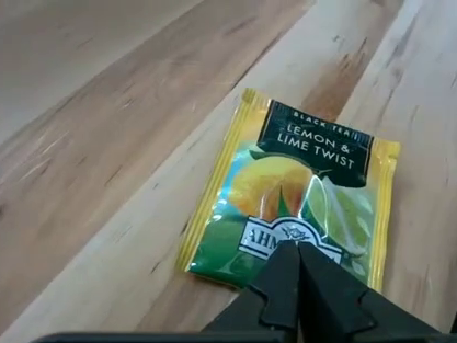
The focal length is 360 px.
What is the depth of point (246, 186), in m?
0.117
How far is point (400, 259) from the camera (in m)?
0.123
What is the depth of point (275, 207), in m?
0.114
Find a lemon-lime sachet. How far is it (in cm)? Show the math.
Location: (262, 202)
Opposite edges: (210, 176), (385, 241)
Size in the image = sqrt((385 - 210)^2 + (241 - 176)^2) = 187 px
Actual size ≈ 6.2 cm
Depth = focal length * actual size / size in the image = 360 * 6.2 / 187 = 11.9 cm
